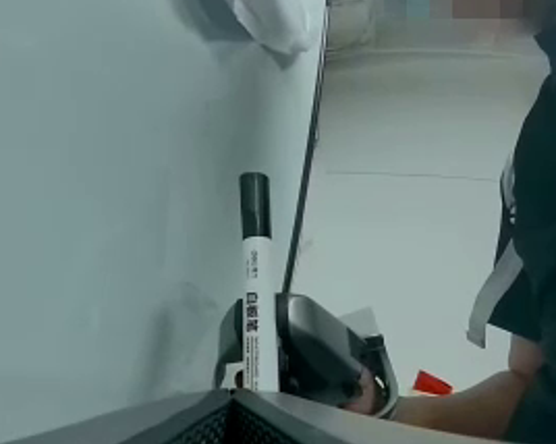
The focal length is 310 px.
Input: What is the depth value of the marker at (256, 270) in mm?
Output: 145 mm.
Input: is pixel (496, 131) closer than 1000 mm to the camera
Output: No.
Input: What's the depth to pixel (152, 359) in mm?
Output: 193 mm.
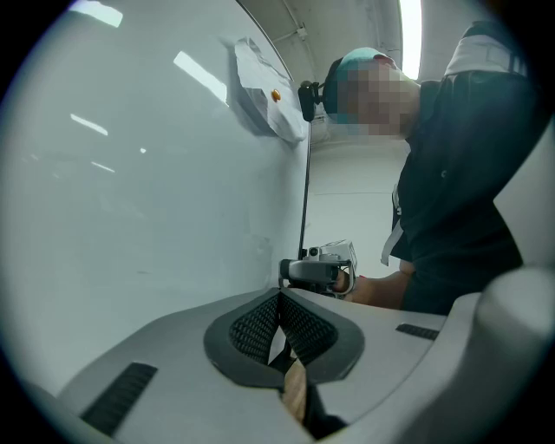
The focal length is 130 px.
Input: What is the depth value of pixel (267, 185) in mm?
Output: 229 mm.
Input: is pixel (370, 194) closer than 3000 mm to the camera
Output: Yes.
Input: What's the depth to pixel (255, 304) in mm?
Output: 77 mm.
